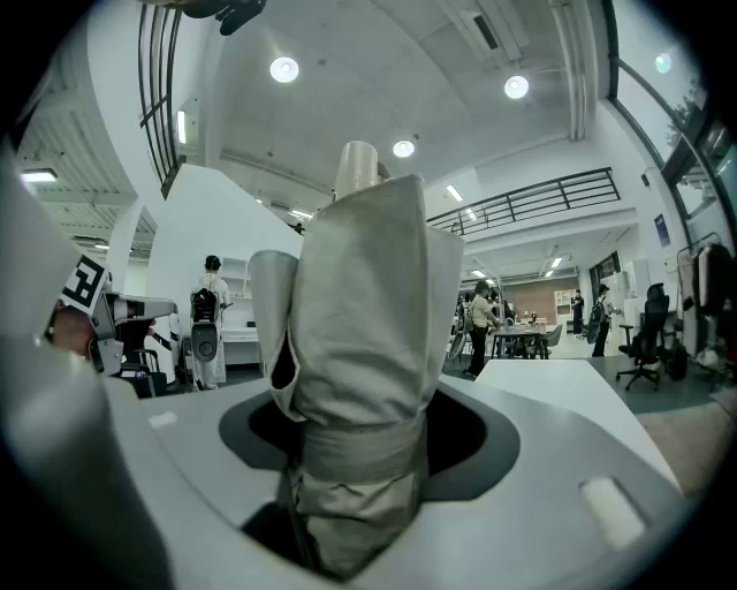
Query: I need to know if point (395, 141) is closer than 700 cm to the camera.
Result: Yes
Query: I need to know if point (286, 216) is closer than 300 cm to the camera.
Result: No
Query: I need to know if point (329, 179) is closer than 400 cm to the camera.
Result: No
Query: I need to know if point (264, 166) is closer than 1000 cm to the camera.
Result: Yes
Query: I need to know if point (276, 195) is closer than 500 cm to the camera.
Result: No
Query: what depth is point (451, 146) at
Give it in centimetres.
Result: 369 cm
